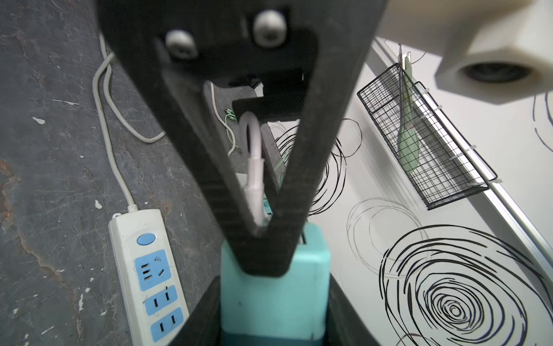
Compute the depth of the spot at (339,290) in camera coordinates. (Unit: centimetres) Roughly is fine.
About 8 centimetres.
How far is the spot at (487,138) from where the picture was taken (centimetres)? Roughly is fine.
It's 43 centimetres away.
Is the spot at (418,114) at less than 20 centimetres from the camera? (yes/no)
No
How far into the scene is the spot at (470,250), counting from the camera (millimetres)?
Estimated at 438 millimetres.
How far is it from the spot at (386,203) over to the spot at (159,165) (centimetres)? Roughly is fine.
Looks like 57 centimetres.
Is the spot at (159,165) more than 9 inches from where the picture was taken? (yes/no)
Yes
